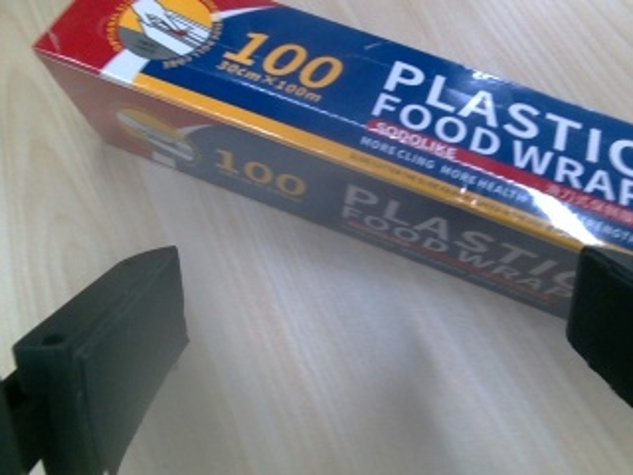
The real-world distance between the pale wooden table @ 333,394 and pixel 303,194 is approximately 7.3 cm.
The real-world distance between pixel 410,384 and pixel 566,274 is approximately 6.6 cm.
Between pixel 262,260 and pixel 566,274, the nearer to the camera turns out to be pixel 566,274.
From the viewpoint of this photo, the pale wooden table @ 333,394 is 15.4 cm away.
